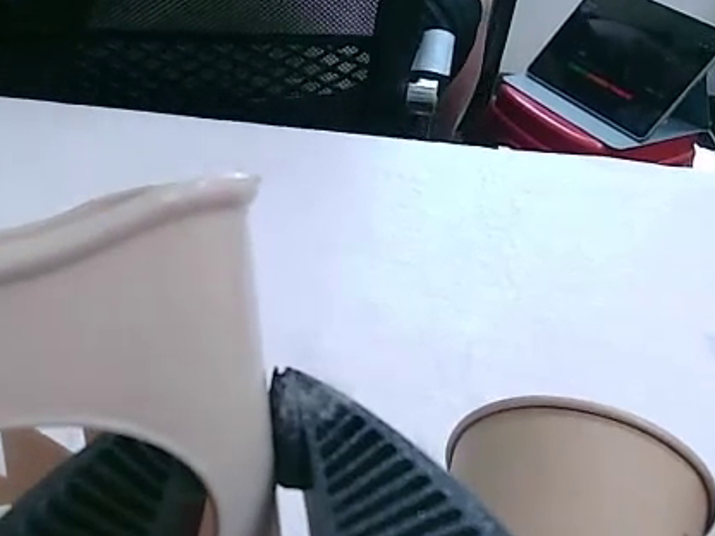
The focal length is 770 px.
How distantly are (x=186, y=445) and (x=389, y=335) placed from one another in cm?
20.5

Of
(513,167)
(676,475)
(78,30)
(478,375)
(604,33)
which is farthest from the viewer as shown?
(604,33)

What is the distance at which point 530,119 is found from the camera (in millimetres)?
1093

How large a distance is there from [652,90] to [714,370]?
81.5 cm

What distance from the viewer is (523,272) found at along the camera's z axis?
0.378m

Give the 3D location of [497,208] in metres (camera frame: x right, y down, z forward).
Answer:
(0.074, -0.031, 0.417)

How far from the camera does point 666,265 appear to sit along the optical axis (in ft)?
1.307

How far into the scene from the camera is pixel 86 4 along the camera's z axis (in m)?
0.693

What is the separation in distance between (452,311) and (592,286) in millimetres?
75

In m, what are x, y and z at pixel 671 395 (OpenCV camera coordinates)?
(0.128, 0.052, 0.328)

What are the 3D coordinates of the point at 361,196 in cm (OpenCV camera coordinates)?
(0.2, -3.8, 40.9)

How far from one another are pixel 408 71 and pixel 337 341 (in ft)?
1.362

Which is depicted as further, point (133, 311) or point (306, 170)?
point (306, 170)

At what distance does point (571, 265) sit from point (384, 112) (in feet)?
1.174

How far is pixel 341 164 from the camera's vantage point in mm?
432

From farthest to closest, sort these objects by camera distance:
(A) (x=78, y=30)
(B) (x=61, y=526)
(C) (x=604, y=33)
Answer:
(C) (x=604, y=33) → (A) (x=78, y=30) → (B) (x=61, y=526)

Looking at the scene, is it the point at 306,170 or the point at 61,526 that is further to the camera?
the point at 306,170

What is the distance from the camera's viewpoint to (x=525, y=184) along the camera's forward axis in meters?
0.440

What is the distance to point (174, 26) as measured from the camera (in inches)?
27.16

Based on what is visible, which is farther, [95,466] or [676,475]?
[676,475]

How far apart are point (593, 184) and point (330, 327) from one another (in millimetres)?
202

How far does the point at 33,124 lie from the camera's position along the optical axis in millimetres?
421

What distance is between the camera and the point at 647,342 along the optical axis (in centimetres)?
35.1
